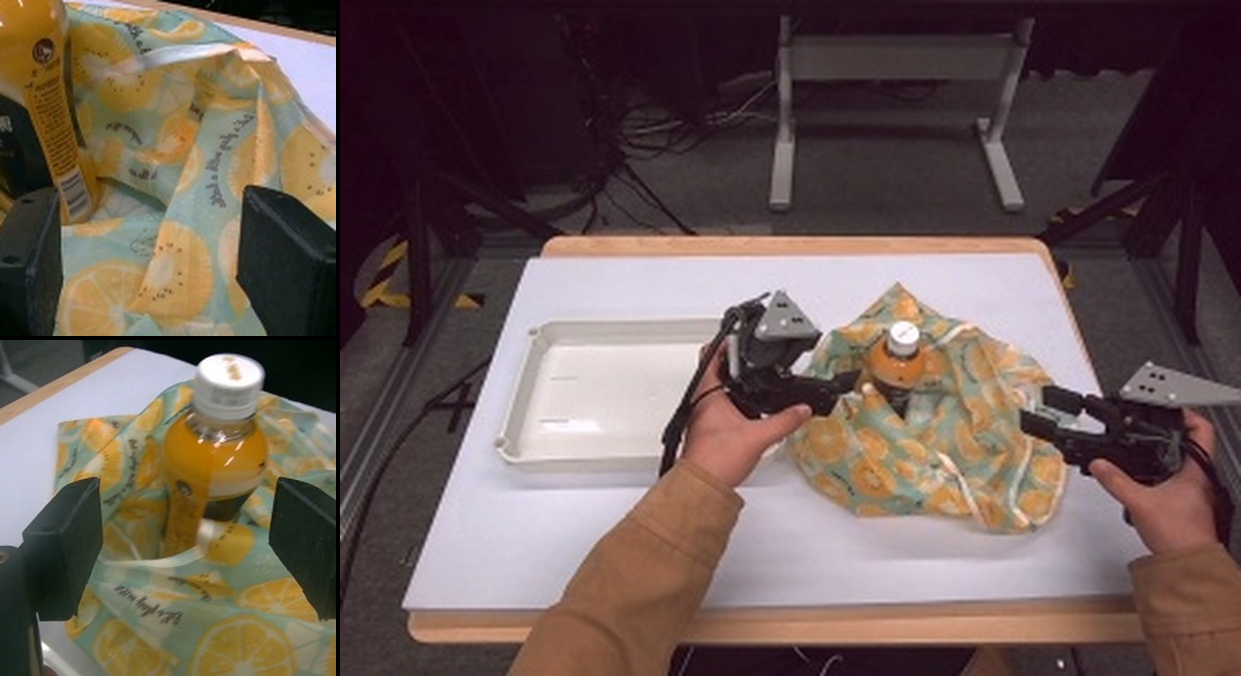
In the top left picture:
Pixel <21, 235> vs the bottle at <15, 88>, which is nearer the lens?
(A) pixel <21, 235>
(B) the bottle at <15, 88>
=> A
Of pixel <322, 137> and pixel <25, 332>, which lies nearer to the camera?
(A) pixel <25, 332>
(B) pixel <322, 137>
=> A
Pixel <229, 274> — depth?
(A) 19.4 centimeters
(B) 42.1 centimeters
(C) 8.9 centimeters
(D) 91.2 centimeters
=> A
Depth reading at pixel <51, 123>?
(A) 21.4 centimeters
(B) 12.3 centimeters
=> A
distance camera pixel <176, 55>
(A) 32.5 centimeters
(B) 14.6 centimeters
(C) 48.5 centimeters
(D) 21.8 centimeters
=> D
